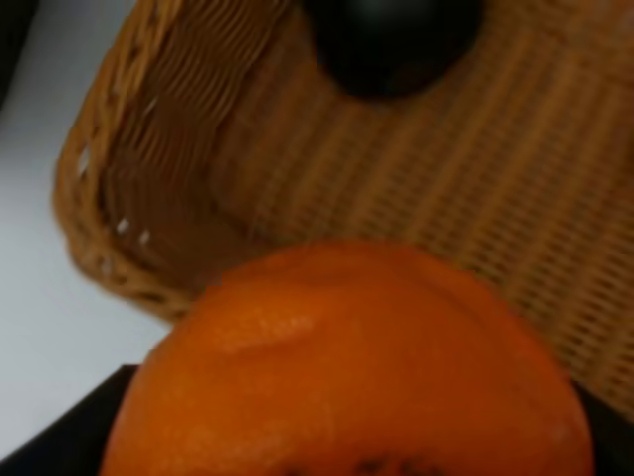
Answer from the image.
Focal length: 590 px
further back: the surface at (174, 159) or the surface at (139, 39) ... the surface at (174, 159)
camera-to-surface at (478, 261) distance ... 27 cm
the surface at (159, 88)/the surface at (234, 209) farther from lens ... the surface at (234, 209)
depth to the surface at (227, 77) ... 26 cm
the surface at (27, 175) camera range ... 27 cm
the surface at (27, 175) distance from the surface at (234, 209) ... 10 cm
